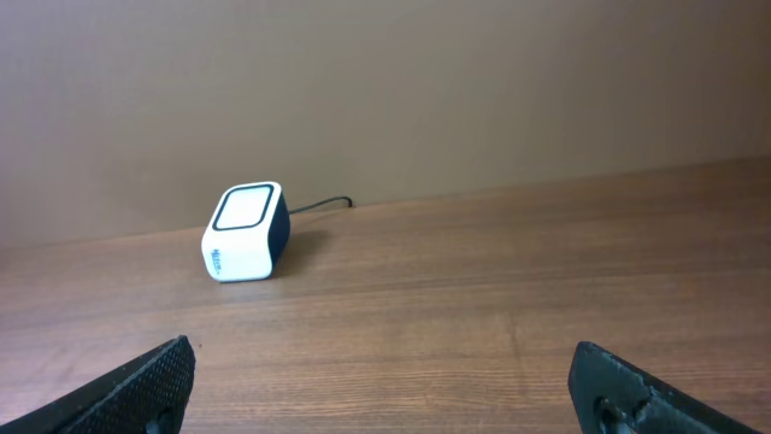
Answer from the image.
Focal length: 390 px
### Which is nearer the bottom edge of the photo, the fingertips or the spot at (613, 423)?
the spot at (613, 423)

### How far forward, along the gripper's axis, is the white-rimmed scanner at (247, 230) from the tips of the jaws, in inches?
14.0 in

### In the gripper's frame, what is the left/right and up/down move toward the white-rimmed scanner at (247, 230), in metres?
left: 0.168 m, then down: 0.145 m

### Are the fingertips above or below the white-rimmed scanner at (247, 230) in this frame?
below

